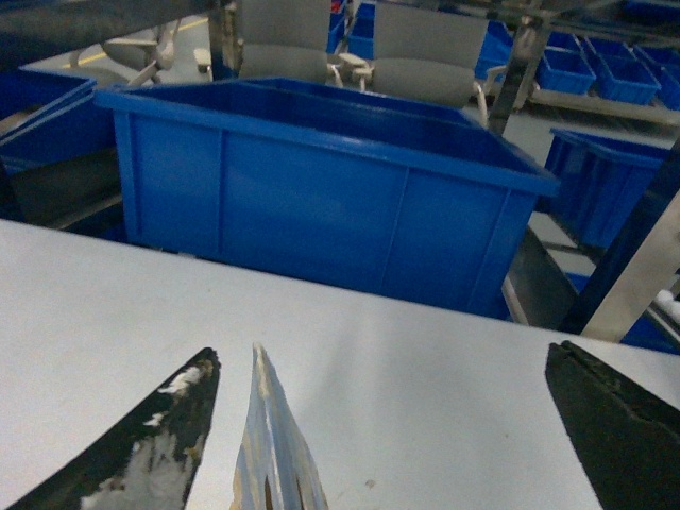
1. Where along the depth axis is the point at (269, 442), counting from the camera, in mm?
130
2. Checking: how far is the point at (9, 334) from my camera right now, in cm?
32.4
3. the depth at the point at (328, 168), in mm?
422
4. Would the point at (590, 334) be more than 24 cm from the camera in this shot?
yes
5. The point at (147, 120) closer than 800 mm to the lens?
yes
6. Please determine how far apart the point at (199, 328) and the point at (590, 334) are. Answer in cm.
36.0
